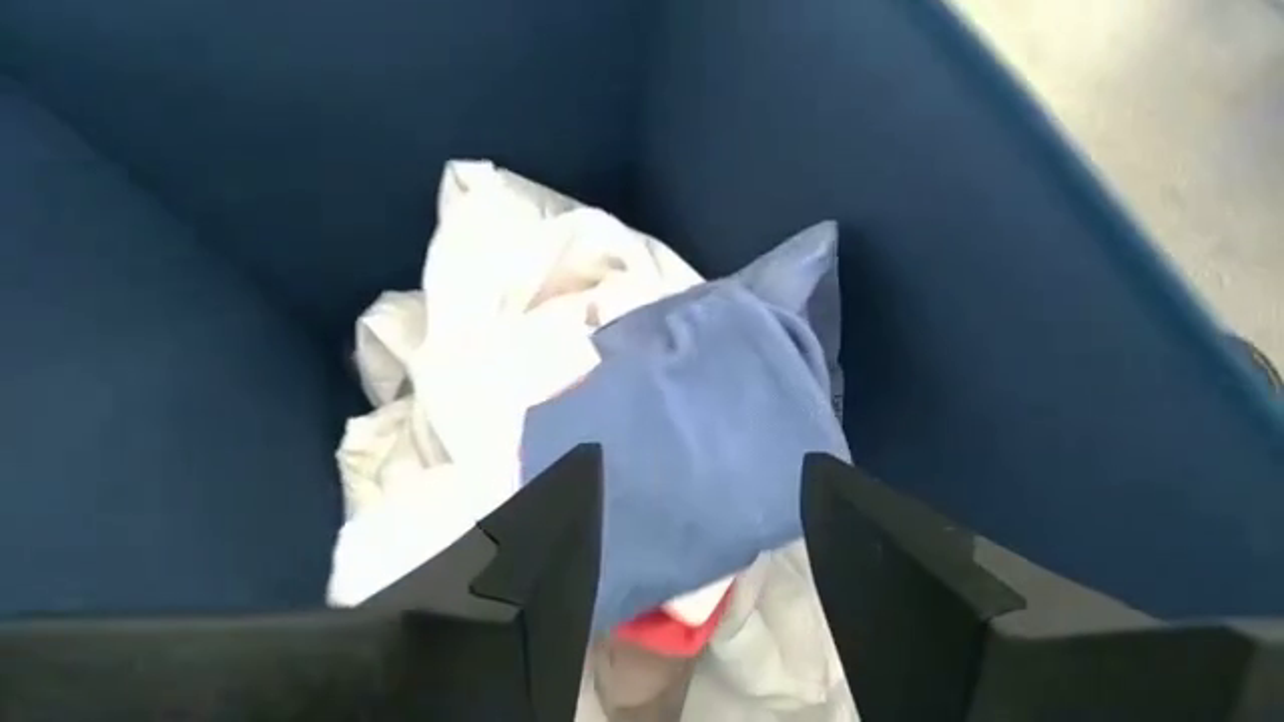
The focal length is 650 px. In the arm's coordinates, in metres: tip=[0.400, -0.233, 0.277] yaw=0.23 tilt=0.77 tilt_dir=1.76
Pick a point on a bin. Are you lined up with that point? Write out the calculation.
Bin: pixel (233, 133)
Going straight down, the gripper lands at: (670, 545)
Error right in the image ≈ -0.168 m
Error up in the image ≈ 0.156 m
Image right, in the arm's axes = (cos(yaw), sin(yaw)) = (cos(0.23), sin(0.23)) = (0.974, 0.228)
Image up, in the arm's axes = (-sin(yaw), cos(yaw)) = (-0.228, 0.974)
Move = error right * image right + error up * image up = -0.168 * (0.974, 0.228) + 0.156 * (-0.228, 0.974) = (-0.199, 0.114) m
Target = tip + move = (0.400, -0.233) + (-0.199, 0.114) = (0.201, -0.119) m
Length of the move = sqrt((-0.199)^2 + 0.114^2) = 0.229 m
Lined up (within 0.02 m)? 0.229 >= 0.02, so no
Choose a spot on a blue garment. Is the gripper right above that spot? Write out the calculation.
Blue garment: pixel (703, 410)
Going straight down, the gripper lands at: (670, 545)
Error right in the image ≈ 0.010 m
Error up in the image ≈ 0.039 m
Image right, in the arm's axes = (cos(yaw), sin(yaw)) = (cos(0.23), sin(0.23)) = (0.974, 0.228)
Image up, in the arm's axes = (-sin(yaw), cos(yaw)) = (-0.228, 0.974)
Move = error right * image right + error up * image up = 0.010 * (0.974, 0.228) + 0.039 * (-0.228, 0.974) = (0.001, 0.040) m
Target = tip + move = (0.400, -0.233) + (0.001, 0.040) = (0.401, -0.193) m
Length of the move = sqrt(0.001^2 + 0.040^2) = 0.040 m
Lined up (within 0.02 m)? 0.040 >= 0.02, so no
